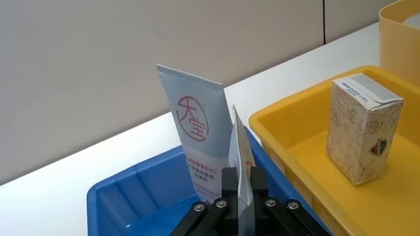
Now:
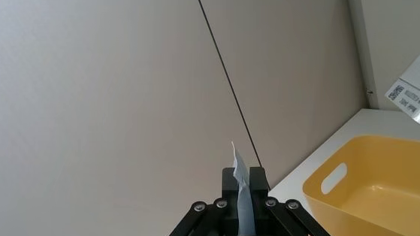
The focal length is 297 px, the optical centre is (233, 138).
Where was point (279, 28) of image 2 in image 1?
out of view
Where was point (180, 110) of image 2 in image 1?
out of view
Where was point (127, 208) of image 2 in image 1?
out of view
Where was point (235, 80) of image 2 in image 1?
out of view
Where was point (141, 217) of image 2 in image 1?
[174, 16]
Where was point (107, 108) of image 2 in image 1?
out of view
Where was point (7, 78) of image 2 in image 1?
out of view
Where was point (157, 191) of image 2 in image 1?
out of view
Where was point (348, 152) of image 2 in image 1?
out of view
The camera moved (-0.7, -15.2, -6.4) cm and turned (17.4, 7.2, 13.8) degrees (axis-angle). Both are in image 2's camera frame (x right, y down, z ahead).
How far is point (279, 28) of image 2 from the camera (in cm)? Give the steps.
Match in image 1: out of view, so can't triangulate
Depth ≈ 64.2 cm
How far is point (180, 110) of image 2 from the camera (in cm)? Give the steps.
Match in image 1: out of view, so can't triangulate
Depth ≈ 53.1 cm
